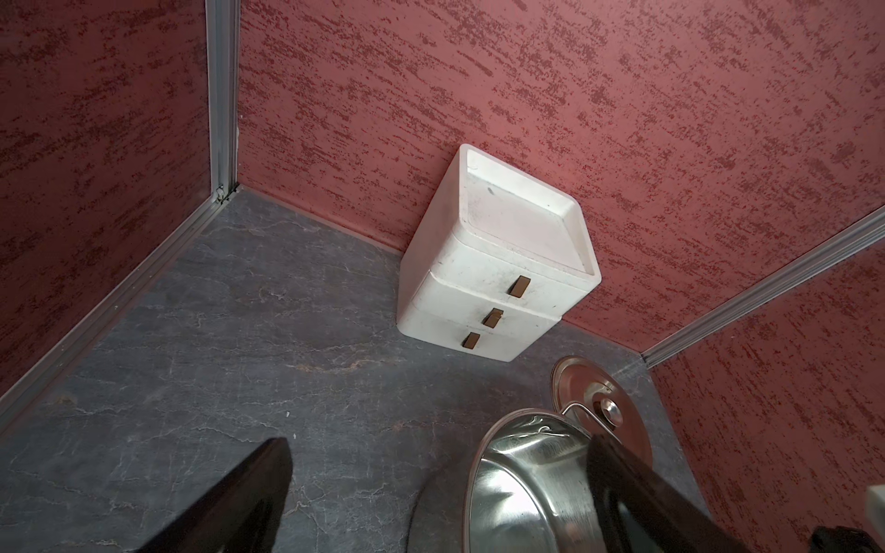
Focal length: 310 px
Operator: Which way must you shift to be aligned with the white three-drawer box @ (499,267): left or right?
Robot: Right
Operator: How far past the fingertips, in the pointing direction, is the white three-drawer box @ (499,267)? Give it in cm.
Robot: 35.9 cm
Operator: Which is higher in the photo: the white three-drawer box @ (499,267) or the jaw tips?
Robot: The white three-drawer box @ (499,267)
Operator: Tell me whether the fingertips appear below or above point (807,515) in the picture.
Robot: Above
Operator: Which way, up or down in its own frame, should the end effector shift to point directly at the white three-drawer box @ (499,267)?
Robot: Down
